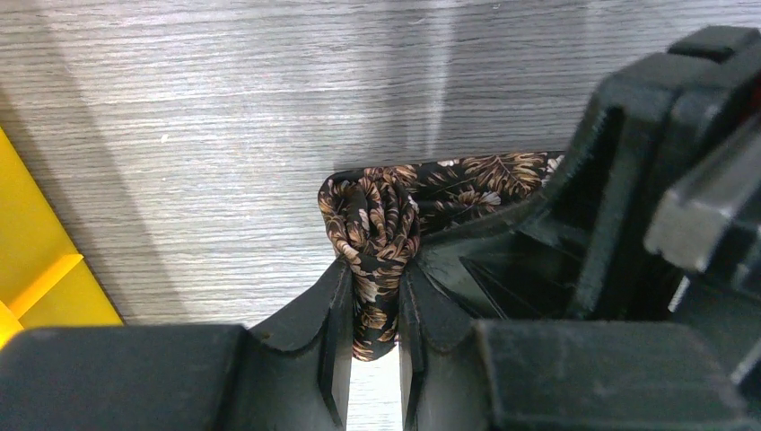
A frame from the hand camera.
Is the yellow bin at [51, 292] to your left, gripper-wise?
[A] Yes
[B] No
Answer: A
